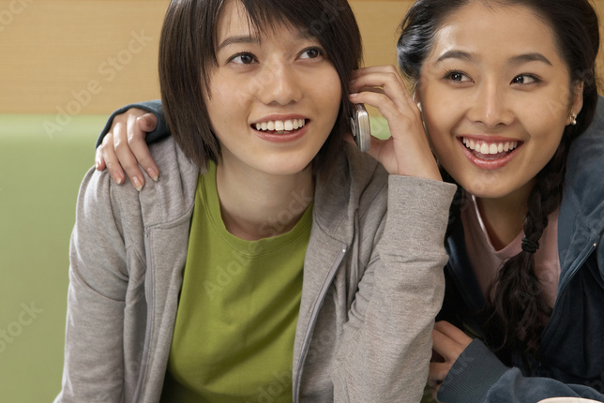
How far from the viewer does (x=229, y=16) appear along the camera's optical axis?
3.69 feet

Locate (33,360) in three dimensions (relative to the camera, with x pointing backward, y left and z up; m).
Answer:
(-1.69, 0.53, -0.32)

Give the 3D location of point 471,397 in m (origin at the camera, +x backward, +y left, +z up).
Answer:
(-1.00, -0.20, -0.24)

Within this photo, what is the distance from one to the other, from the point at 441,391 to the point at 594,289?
0.31 m

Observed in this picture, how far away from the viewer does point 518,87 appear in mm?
1204

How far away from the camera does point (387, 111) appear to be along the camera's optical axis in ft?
3.84

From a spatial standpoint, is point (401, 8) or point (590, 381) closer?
point (590, 381)

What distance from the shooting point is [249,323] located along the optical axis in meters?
1.27

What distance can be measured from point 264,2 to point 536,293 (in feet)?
1.92

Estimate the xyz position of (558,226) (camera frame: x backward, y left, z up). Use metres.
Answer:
(-1.19, -0.36, -0.04)

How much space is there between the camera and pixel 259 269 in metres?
1.27

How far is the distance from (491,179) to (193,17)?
0.47 metres

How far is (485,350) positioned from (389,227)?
0.20m

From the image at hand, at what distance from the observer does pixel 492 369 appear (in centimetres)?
104

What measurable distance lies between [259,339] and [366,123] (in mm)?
371

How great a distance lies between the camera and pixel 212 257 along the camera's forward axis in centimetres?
127

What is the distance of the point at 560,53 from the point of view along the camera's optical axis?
3.99ft

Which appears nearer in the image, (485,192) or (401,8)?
(485,192)

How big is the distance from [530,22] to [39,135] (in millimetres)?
930

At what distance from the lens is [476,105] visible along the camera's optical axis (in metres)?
1.18
